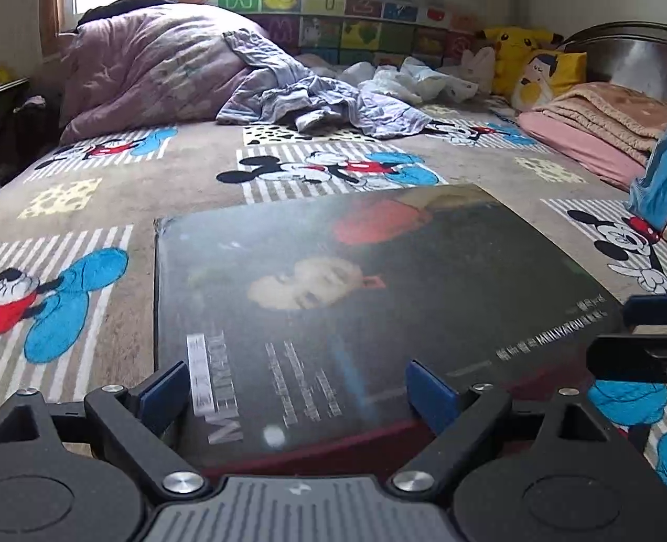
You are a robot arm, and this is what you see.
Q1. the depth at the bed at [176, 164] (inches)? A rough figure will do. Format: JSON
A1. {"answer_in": 27}

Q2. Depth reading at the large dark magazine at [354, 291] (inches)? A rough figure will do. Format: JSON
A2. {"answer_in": 8}

